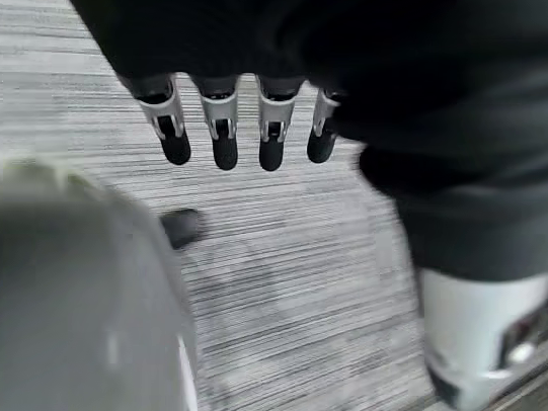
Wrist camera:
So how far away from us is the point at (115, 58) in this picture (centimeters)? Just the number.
9
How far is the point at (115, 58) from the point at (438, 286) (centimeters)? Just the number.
11
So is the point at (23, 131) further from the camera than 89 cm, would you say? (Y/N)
N.
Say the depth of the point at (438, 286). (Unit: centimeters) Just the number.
9
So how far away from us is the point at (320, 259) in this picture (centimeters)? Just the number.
74
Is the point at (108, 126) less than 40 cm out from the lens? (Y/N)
N.
